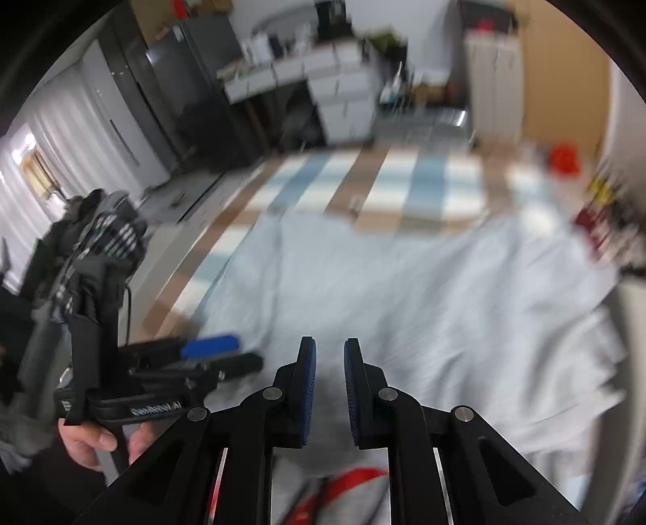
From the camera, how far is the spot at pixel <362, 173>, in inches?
17.8 in
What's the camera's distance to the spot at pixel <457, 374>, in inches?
6.7 in
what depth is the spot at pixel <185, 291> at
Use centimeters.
37.8 cm
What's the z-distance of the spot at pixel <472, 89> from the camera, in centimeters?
75.8 cm
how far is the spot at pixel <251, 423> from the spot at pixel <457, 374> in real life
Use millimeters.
170 mm
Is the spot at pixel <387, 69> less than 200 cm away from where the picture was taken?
yes
